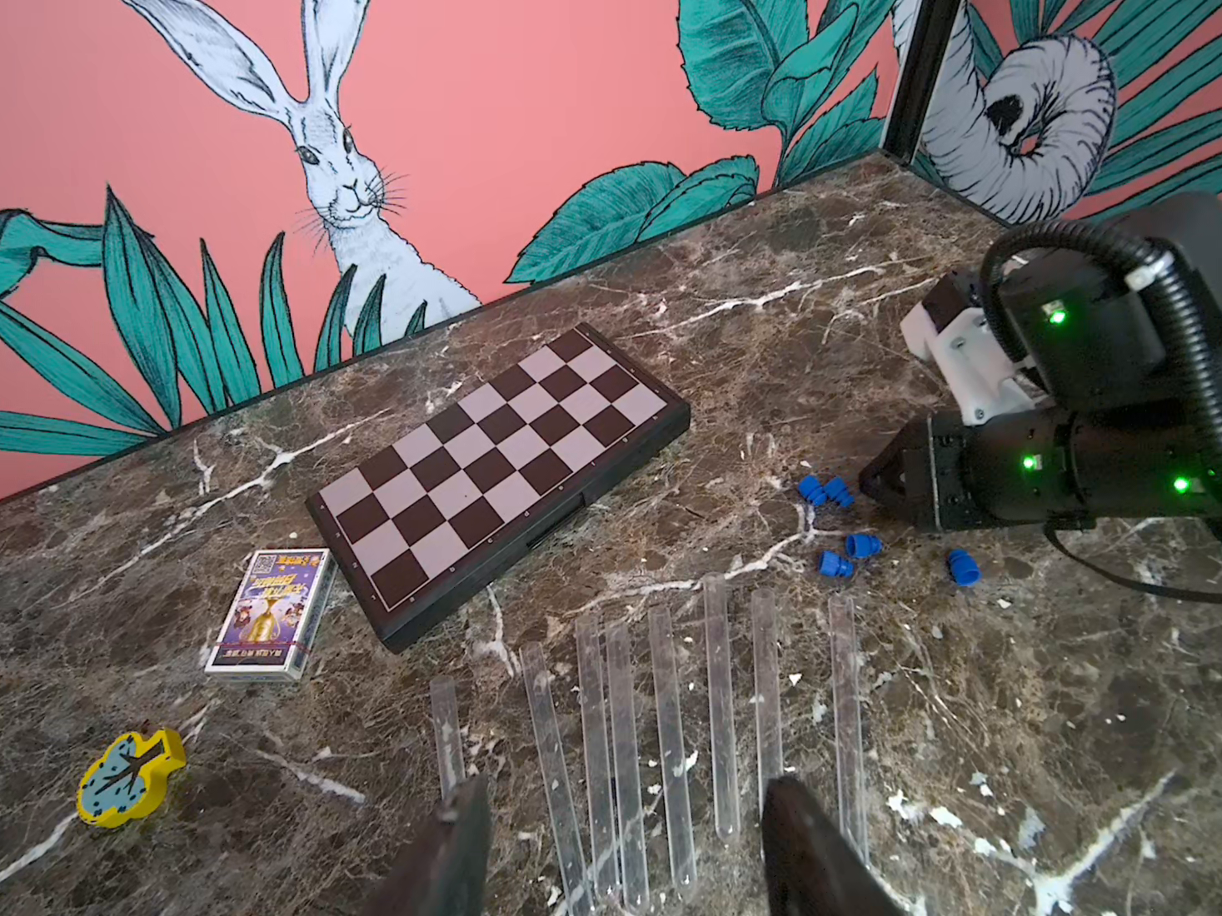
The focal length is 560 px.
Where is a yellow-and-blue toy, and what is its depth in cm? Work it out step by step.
Pixel: (129, 779)
Endpoints: (103, 753), (161, 803)
Apparent size = sqrt((161 - 103)^2 + (803 - 753)^2) = 77 px
True size: about 5.0 cm
Distance from the camera = focal length * true size / apparent size = 560 * 5.0 / 77 = 36.4 cm
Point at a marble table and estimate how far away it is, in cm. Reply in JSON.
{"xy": [1085, 779], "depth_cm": 31.2}
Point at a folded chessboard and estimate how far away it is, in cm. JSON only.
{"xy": [496, 471], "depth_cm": 43.5}
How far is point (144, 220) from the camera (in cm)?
45.0
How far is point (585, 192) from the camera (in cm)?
61.1
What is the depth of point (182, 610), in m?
0.425
